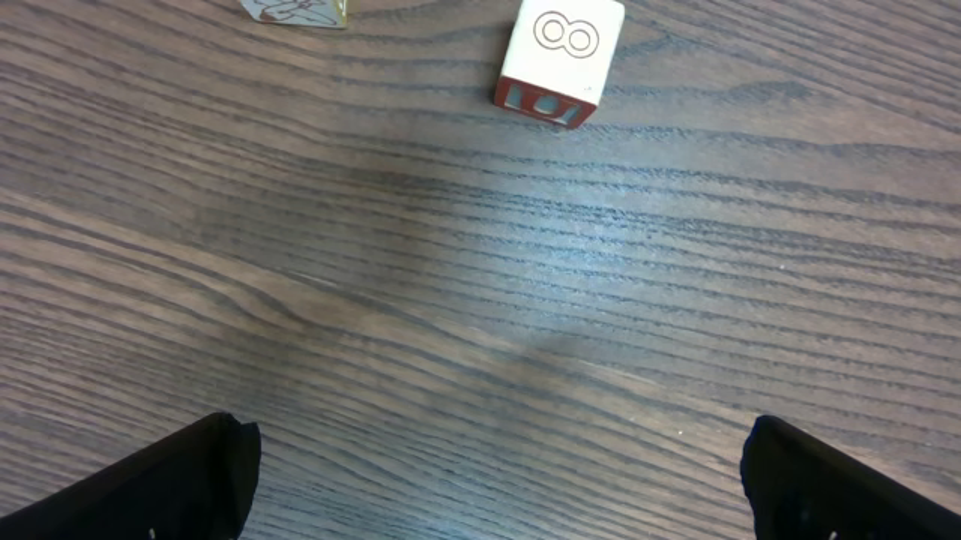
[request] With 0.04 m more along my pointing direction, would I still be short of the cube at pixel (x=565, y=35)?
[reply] yes
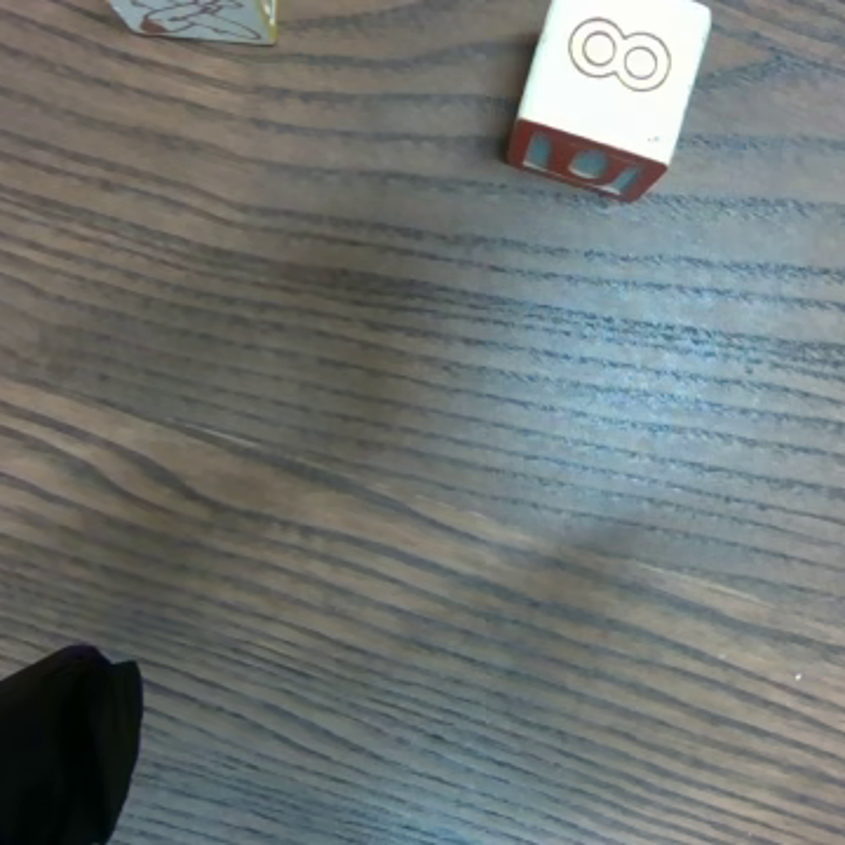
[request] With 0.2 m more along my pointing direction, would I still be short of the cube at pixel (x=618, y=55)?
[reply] no
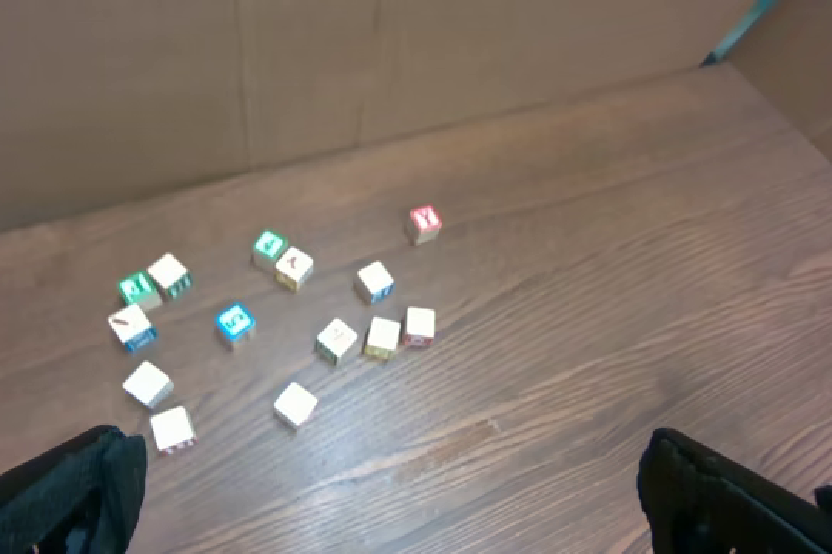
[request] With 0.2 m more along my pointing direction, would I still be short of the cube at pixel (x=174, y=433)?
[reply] yes
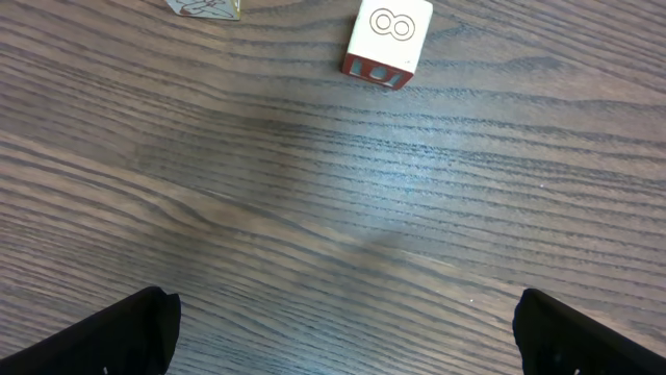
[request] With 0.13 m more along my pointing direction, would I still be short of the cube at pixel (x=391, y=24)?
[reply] no
